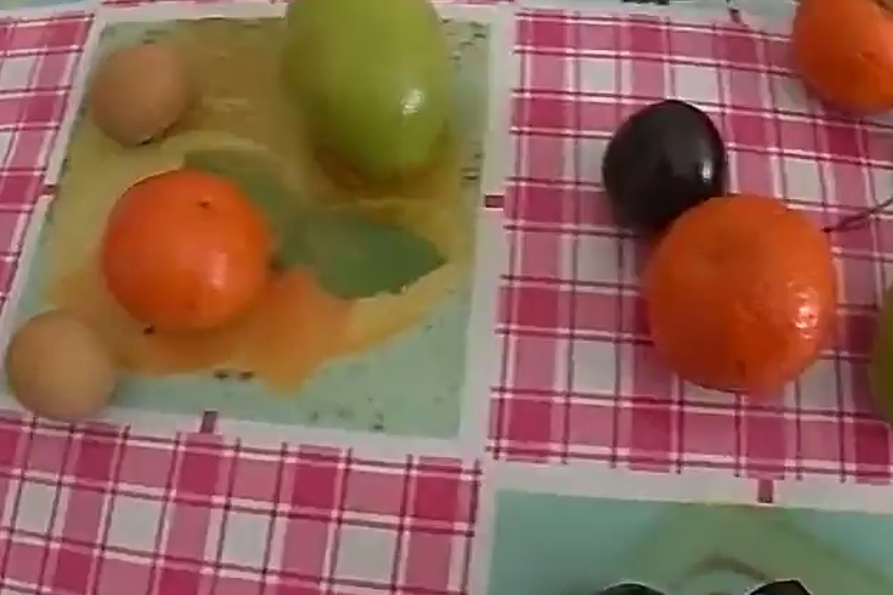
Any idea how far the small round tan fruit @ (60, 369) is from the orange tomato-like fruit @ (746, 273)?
14.3 cm
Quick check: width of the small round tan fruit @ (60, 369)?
2.6 cm
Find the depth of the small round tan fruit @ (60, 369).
18.5 cm
